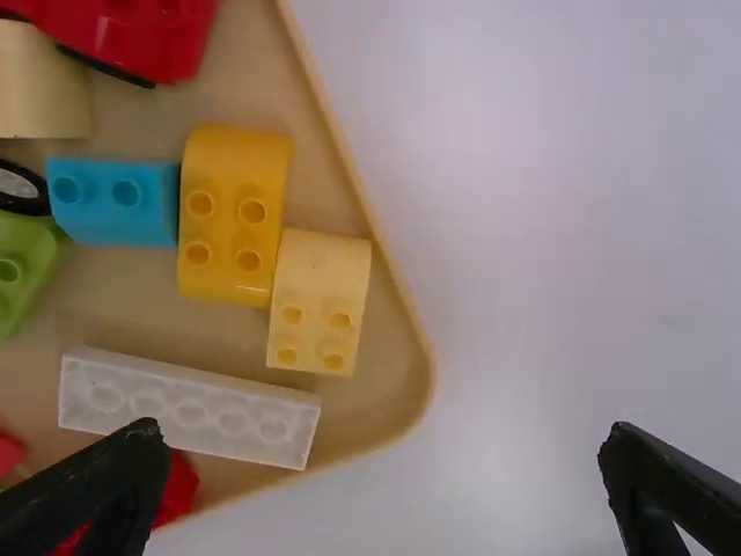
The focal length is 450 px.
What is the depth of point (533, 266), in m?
0.179
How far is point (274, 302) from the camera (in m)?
0.154
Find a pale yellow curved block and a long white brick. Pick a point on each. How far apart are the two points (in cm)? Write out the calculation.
Pale yellow curved block: at (321, 306), depth ≈ 15.4 cm
Long white brick: at (191, 405), depth ≈ 17.4 cm
Gap across the image ≈ 6.6 cm
Depth gap = 17.4 − 15.4 = 2.0 cm
Straight-line distance = √(gap across the image² + depth gap²) = √(6.6² + 2.0²) = 6.9 cm
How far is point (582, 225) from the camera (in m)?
0.175
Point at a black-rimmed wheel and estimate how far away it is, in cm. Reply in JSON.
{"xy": [21, 191], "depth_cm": 14.5}
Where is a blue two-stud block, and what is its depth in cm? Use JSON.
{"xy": [111, 200], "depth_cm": 13.1}
